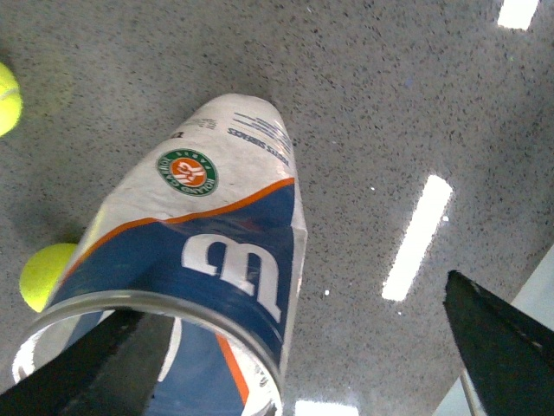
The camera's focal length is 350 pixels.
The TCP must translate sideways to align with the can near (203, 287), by 1.1in to the left.
